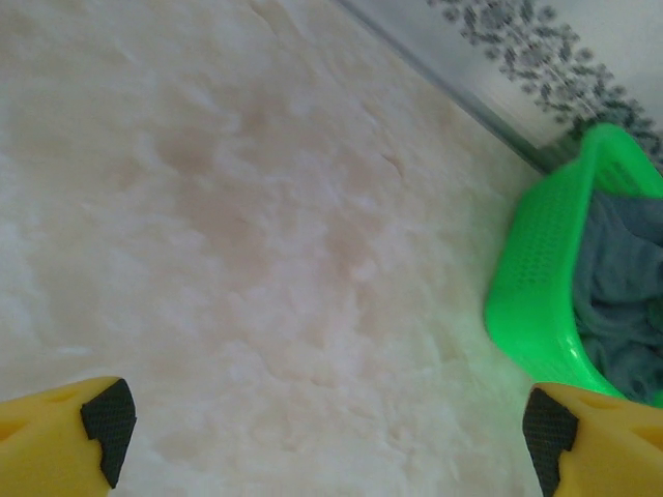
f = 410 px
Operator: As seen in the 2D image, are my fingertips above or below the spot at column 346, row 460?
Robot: above
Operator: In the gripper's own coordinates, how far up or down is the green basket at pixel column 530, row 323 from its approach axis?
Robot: 115 mm down
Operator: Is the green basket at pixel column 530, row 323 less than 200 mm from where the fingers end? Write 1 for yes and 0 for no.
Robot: 0
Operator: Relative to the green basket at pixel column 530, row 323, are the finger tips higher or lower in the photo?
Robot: lower
